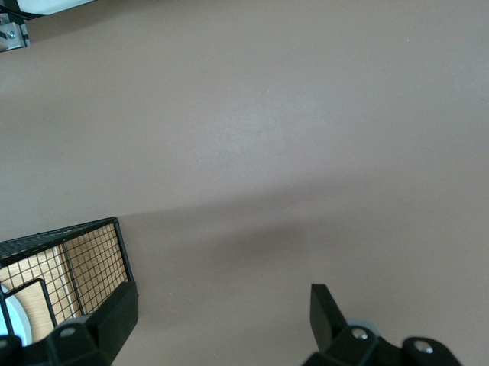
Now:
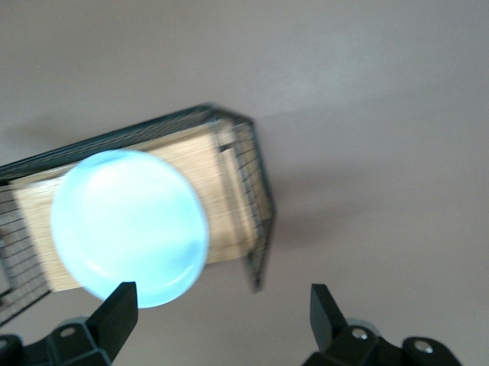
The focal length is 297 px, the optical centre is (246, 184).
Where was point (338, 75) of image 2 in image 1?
[188, 185]
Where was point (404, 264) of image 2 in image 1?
[249, 345]
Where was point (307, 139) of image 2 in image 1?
[164, 237]
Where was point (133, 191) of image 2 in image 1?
out of view
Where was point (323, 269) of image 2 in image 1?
[181, 350]
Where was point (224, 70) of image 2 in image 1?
[93, 175]
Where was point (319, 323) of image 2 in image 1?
on the gripper
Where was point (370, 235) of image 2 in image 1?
[220, 320]
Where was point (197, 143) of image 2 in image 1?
[28, 264]
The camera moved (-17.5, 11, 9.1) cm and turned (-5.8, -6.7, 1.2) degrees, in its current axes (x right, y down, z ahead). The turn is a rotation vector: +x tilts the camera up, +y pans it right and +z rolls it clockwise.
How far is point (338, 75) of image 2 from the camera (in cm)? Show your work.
In image 1: (188, 185)
Lens distortion: small
Corrected for the turn = (188, 185) rotated by (5.8, 6.7, -1.2) degrees = (223, 156)
Shift in x = 223 - 338 = -115 px
Pixels from centre = 223 - 246 = -23 px
Depth = (focal length * move right - pixels from centre * move ahead) / shift = (297 * (-17.5) - (-23) * 9.1) / (-115) = (-5197.5 - (-209.3)) / (-115) = -4988.2 / (-115) = 43.4 cm
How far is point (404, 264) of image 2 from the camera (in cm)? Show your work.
In image 1: (249, 345)
Lens distortion: small
Corrected for the turn = (249, 345) rotated by (5.8, 6.7, -1.2) degrees = (286, 309)
Shift in x = 286 - 404 = -118 px
Pixels from centre = 286 - 246 = 40 px
Depth = (focal length * move right - pixels from centre * move ahead) / shift = (297 * (-17.5) - 40 * 9.1) / (-118) = (-5197.5 - 364) / (-118) = -5561.5 / (-118) = 47.1 cm
